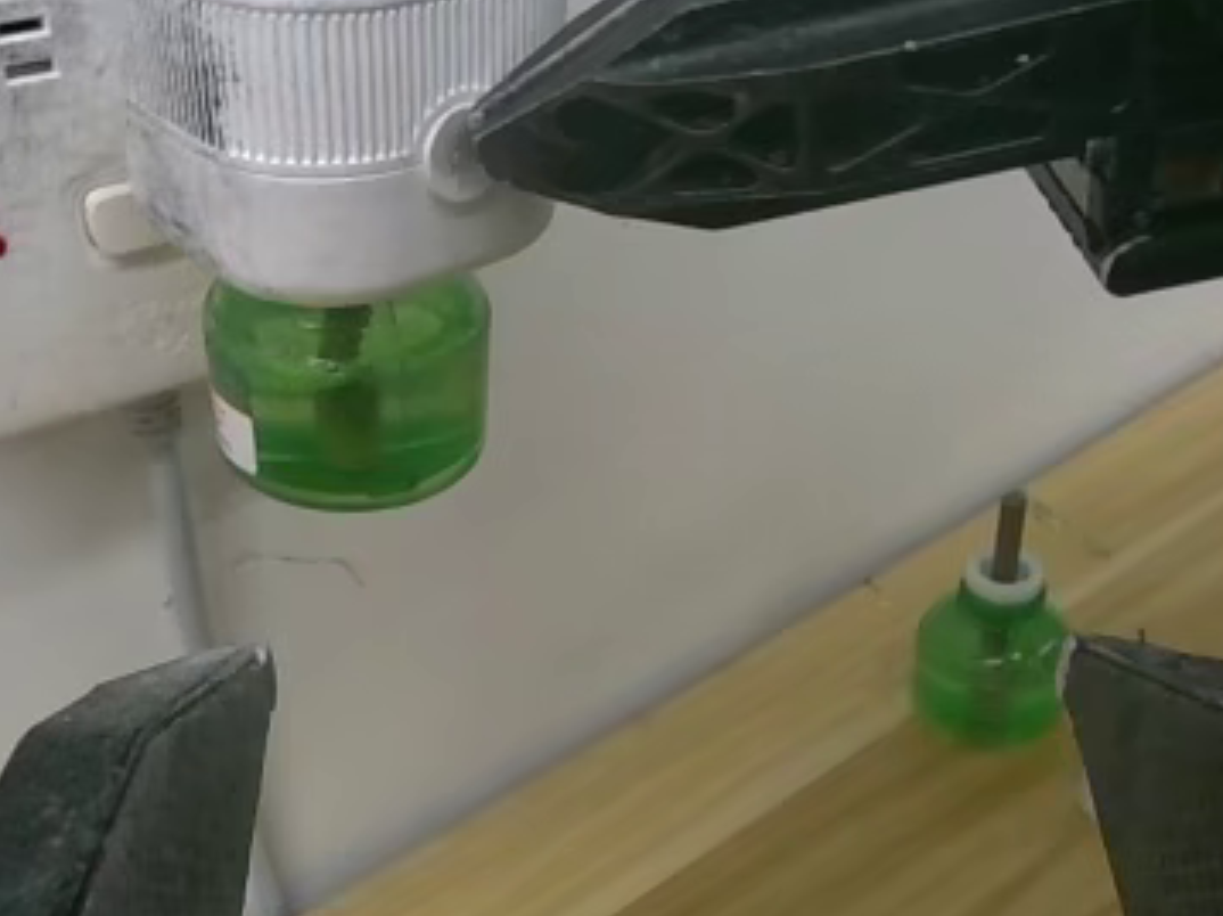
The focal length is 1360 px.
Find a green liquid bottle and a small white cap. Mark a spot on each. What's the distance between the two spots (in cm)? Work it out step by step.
Green liquid bottle: at (346, 405), depth: about 18.1 cm
Small white cap: at (326, 11), depth: about 14.6 cm
Gap in the image plane: about 3.9 cm
Depth gap = 18.1 - 14.6 = 3.5 cm
Total distance = sqrt(gap in the image plane^2 + depth gap^2) = sqrt(3.9^2 + 3.5^2) = 5.2 cm
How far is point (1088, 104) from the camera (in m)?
0.140
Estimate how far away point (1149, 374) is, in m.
0.499
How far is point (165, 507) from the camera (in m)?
0.269
